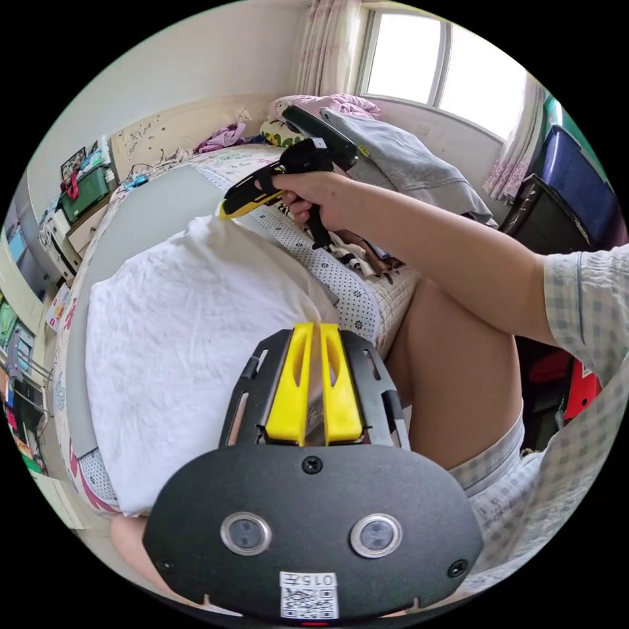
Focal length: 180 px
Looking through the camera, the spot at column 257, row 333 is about 18.9 cm away.
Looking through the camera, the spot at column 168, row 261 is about 24.2 cm away.
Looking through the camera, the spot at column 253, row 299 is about 21.3 cm away.
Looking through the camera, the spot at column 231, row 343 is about 18.0 cm away.
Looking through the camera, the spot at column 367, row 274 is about 27.8 cm away.
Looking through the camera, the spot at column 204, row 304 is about 20.6 cm away.
